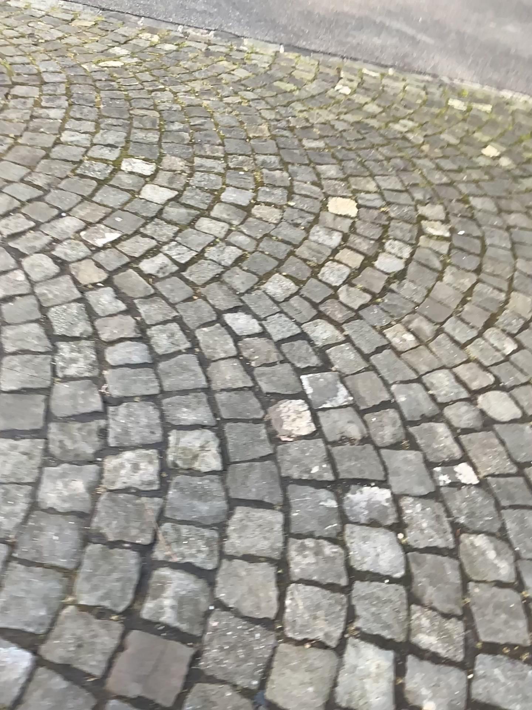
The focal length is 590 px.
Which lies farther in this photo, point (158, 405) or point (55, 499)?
point (158, 405)

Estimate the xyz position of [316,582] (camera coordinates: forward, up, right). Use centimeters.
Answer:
(99, -40, 9)

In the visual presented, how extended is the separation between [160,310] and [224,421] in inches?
13.9

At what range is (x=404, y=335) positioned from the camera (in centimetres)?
152

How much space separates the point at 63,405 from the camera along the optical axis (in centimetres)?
116

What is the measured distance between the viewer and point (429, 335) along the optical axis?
5.04 ft

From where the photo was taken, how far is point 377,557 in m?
1.04

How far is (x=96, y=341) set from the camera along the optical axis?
1292mm

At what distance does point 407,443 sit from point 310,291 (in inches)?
20.1

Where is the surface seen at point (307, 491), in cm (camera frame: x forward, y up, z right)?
(112, -27, 8)

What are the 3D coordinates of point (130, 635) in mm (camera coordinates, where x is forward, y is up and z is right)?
(880, -430, -202)

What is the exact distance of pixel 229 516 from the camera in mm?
1054

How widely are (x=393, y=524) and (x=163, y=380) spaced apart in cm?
55

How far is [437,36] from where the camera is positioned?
3.56 m

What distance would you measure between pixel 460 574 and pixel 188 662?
0.50m

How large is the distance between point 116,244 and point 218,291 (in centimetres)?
31

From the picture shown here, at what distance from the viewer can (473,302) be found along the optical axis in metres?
1.67

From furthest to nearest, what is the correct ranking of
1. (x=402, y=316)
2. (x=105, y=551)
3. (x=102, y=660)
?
1. (x=402, y=316)
2. (x=105, y=551)
3. (x=102, y=660)

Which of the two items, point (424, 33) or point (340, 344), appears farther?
point (424, 33)

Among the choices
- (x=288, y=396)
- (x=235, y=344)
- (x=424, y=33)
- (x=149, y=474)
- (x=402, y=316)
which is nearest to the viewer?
(x=149, y=474)

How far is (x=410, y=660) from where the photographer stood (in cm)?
92

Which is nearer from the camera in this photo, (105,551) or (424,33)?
(105,551)

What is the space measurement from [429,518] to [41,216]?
4.02 ft
